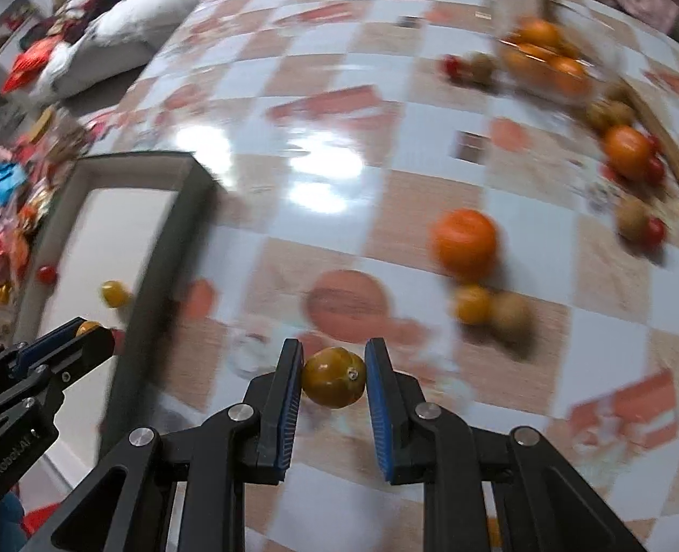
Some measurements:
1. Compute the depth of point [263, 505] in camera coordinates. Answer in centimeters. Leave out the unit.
16.4
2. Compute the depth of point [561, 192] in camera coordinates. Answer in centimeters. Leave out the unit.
17.7
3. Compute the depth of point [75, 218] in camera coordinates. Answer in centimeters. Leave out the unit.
28.5
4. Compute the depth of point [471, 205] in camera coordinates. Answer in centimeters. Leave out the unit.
19.0
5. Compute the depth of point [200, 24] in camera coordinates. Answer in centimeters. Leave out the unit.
35.9
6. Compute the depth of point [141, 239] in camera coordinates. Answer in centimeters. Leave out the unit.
24.3
